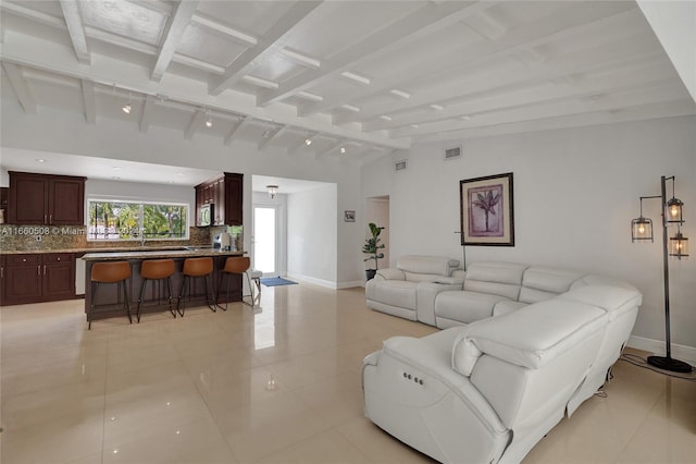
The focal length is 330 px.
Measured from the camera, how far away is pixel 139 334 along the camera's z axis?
4301 millimetres

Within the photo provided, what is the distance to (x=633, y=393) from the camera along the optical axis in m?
2.83

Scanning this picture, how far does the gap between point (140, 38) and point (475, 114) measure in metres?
4.06

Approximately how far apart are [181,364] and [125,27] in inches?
128

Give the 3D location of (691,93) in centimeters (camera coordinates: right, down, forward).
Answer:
(243, -98, 235)

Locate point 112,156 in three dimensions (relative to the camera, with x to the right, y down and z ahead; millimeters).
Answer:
(-3617, -1161, 5102)

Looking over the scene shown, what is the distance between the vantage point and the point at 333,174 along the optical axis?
24.8 feet

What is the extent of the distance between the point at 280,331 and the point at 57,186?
5458mm

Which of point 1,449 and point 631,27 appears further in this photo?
point 631,27

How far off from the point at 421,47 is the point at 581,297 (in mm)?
2646

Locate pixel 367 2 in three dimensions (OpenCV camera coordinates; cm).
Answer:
(15, -185, 269)

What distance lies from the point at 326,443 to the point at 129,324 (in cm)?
399

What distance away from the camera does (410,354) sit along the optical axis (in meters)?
2.05

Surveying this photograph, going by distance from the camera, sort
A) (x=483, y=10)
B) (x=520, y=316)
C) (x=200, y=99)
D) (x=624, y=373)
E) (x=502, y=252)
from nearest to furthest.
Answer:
(x=520, y=316), (x=483, y=10), (x=624, y=373), (x=200, y=99), (x=502, y=252)

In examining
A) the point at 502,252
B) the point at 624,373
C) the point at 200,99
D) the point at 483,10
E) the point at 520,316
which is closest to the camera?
the point at 520,316

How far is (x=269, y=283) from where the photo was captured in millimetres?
8336

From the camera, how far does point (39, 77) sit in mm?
3904

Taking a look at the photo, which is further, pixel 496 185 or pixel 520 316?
pixel 496 185

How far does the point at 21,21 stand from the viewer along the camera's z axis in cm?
301

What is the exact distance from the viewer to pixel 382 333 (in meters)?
4.40

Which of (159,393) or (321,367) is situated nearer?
(159,393)

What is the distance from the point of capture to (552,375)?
1728 millimetres

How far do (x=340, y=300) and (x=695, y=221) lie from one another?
507cm
